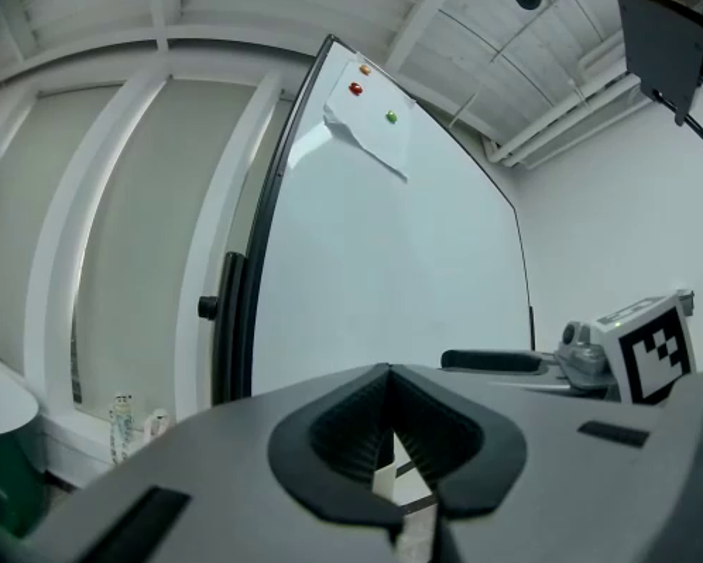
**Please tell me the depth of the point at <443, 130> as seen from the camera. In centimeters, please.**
56.2 cm.

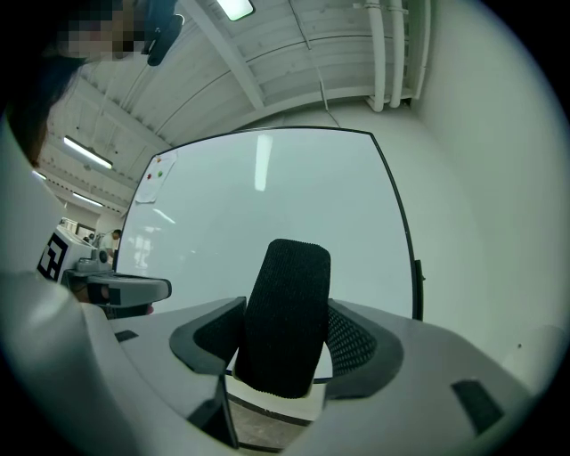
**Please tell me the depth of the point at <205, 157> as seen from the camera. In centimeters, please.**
49.0 cm.

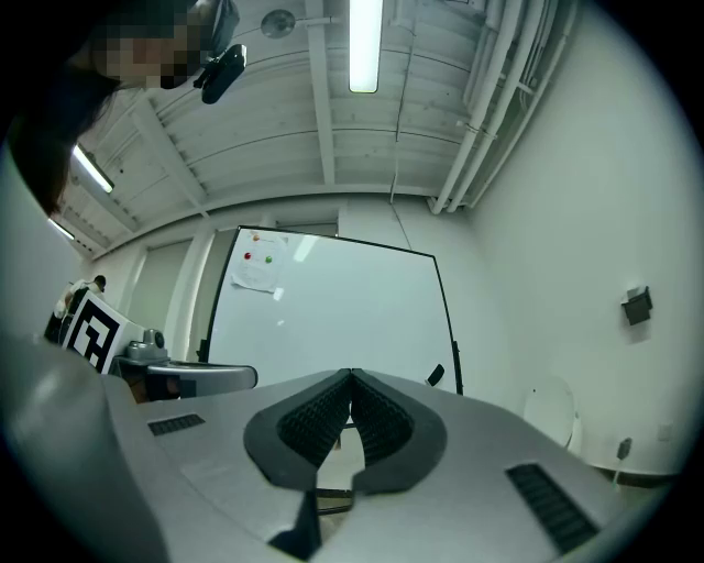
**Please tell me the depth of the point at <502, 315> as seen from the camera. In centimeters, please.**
125.6 cm.

